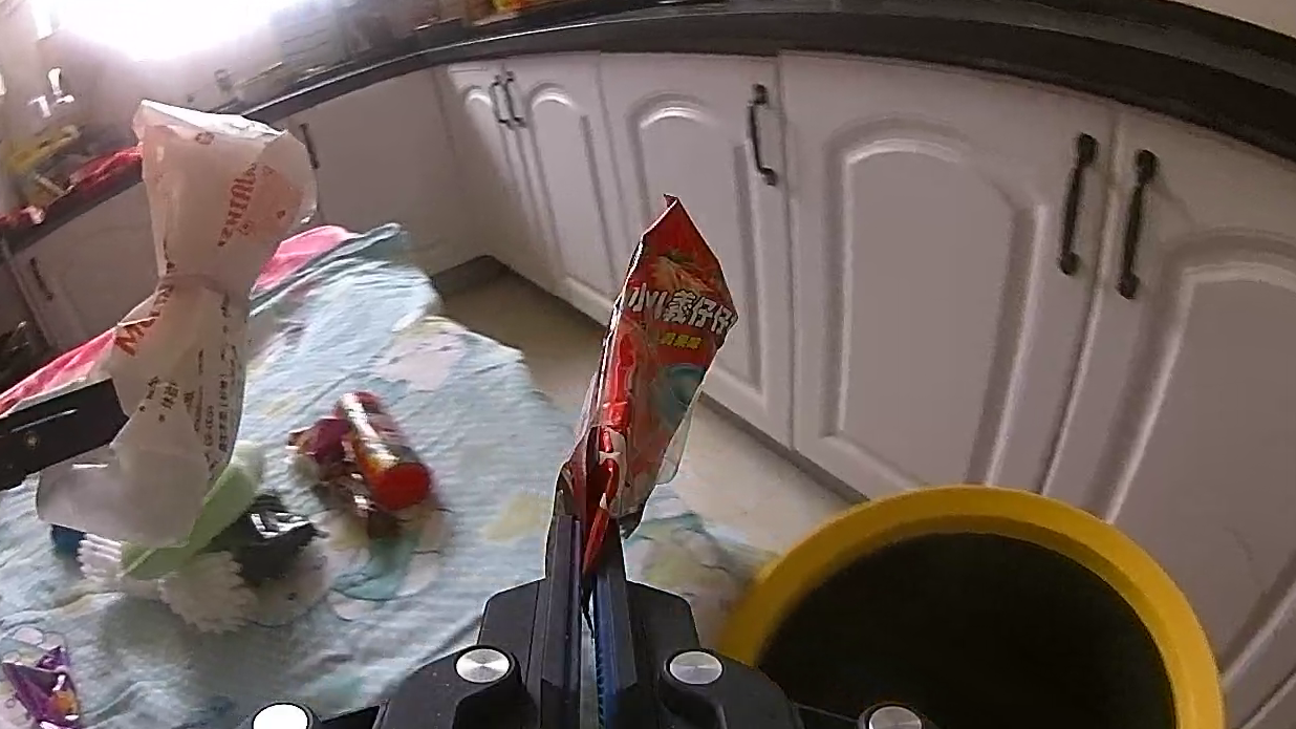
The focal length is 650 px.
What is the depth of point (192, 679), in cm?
24.8
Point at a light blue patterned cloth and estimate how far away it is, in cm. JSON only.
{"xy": [185, 702], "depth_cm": 23.5}
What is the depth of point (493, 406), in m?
0.395
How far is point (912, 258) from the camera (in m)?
0.618
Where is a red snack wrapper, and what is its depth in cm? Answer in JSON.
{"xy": [640, 432], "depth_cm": 12.4}
